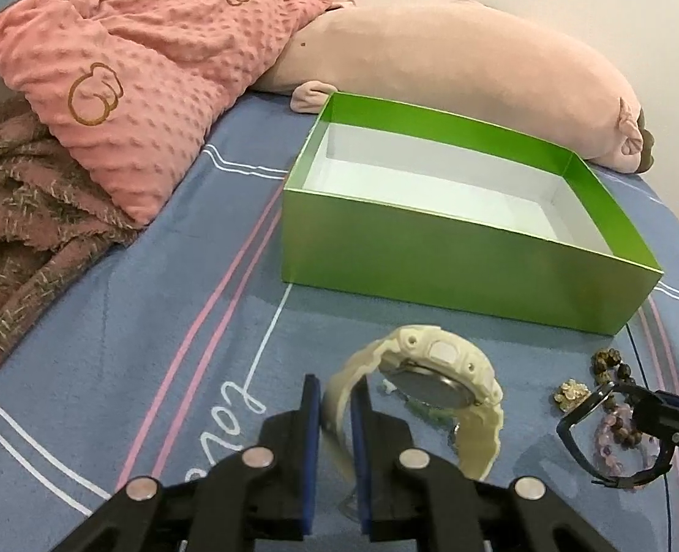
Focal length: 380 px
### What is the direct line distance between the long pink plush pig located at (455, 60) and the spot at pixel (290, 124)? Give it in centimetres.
Around 24.9 centimetres.

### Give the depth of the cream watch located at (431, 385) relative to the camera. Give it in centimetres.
Around 11.6 centimetres.

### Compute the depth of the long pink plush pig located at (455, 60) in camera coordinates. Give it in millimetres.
Around 449 millimetres.

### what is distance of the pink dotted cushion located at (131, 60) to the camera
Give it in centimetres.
Around 26.2 centimetres.

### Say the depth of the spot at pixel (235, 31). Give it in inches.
Around 15.8 inches.

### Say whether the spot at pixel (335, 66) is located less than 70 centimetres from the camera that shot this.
Yes.

